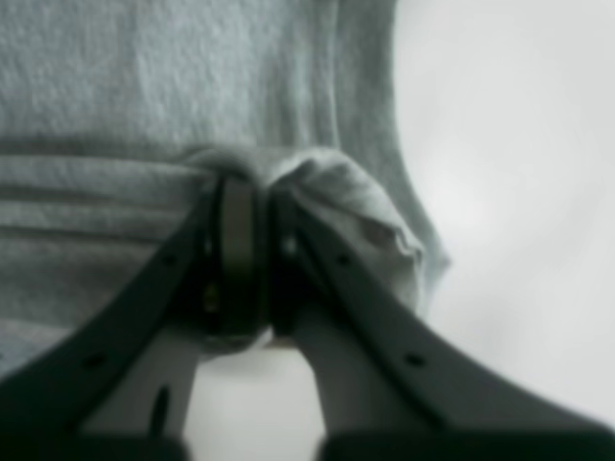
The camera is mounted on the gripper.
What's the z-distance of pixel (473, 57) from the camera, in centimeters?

Depth: 15.1 centimeters.

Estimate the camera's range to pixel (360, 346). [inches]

The depth is 2.6 inches.

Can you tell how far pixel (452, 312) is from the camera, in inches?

Estimated at 6.5 inches.

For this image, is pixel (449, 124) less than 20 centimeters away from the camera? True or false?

true

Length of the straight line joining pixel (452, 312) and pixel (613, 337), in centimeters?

Around 6.7 centimeters, point to point.

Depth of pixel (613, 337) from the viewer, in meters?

0.174 meters from the camera.

